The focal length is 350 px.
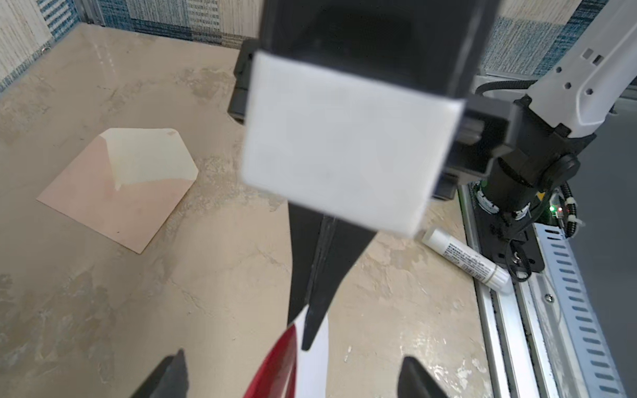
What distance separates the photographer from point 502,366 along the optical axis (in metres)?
0.389

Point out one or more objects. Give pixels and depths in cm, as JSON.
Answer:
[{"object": "open-flapped envelope", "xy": [119, 203], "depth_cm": 42.5}]

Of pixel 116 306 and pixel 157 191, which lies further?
pixel 157 191

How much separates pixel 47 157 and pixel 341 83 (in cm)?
55.4

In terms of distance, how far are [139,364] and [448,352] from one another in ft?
1.017

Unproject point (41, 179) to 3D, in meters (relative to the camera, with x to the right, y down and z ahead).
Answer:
(-0.364, -0.024, 0.430)

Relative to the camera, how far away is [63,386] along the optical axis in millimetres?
314

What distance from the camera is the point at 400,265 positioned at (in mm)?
436

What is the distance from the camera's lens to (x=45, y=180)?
16.96 inches

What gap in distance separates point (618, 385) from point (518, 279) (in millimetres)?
120

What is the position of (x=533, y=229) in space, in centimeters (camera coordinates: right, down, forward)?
(27.6, 3.4, 48.6)

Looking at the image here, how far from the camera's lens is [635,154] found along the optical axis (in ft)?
1.978

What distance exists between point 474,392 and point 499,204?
21.5 centimetres

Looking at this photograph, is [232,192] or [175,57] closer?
[232,192]

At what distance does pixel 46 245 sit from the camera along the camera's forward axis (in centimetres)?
38.4

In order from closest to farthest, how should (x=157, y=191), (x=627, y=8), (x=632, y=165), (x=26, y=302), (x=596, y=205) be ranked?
1. (x=627, y=8)
2. (x=26, y=302)
3. (x=157, y=191)
4. (x=596, y=205)
5. (x=632, y=165)

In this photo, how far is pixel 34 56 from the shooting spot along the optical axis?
0.582m

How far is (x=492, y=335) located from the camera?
406mm
